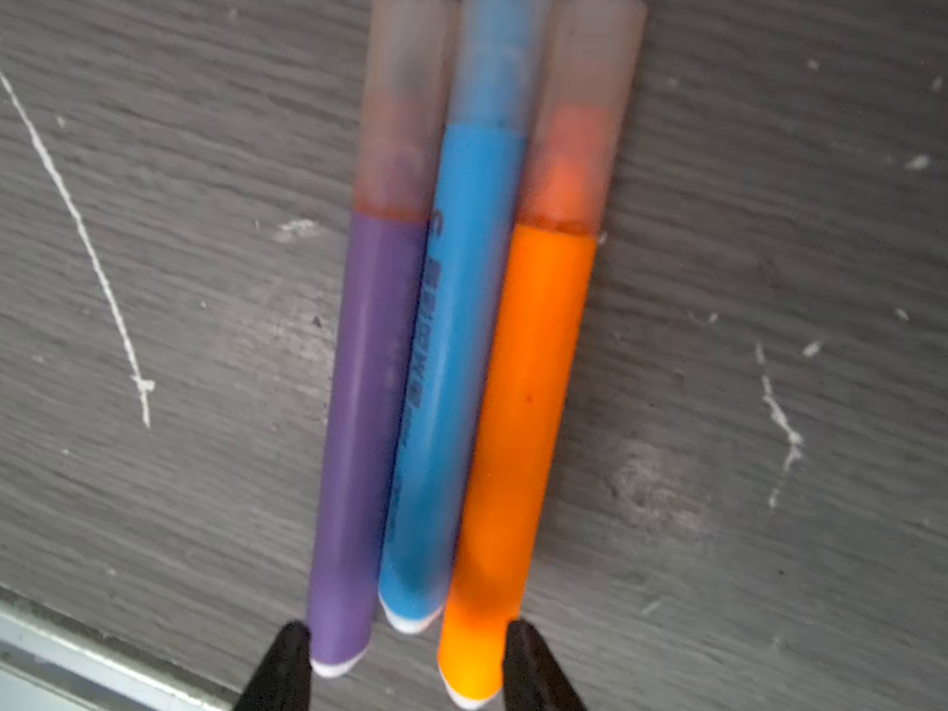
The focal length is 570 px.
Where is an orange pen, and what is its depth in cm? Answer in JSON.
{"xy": [595, 24], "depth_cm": 8.7}
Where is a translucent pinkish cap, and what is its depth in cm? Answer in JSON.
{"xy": [410, 24], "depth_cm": 9.3}
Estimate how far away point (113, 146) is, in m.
0.12
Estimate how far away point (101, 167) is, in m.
0.12
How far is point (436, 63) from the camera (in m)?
0.09
